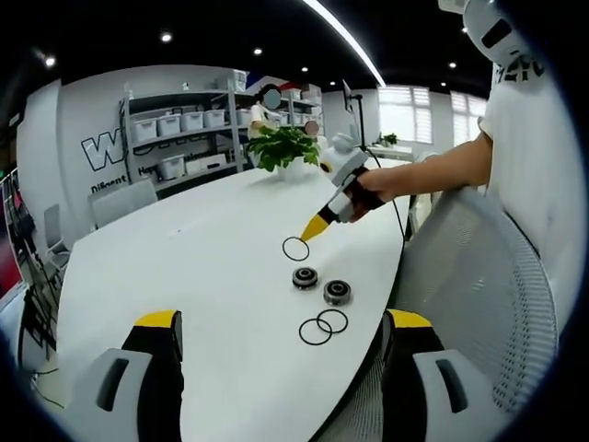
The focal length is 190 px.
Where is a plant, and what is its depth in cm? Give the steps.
Pixel: (279, 146)
Edges: (248, 149), (317, 149)
Size in pixels = 317 − 248 = 69 px
Actual size ≈ 35.6 cm
Depth = focal length × actual size ÷ size in pixels = 190 × 35.6 ÷ 69 = 98.0 cm
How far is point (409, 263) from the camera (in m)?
0.328
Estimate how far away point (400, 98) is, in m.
3.967
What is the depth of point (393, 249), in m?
0.380
